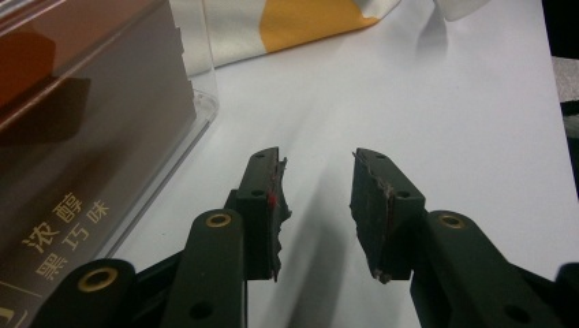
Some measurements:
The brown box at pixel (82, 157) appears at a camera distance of 3.2 inches.
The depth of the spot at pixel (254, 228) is 2.9 inches.
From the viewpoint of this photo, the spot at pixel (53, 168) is 2.9 inches away.
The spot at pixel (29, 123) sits 2.6 inches from the camera.
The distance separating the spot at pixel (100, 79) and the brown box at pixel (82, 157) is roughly 0.9 inches.
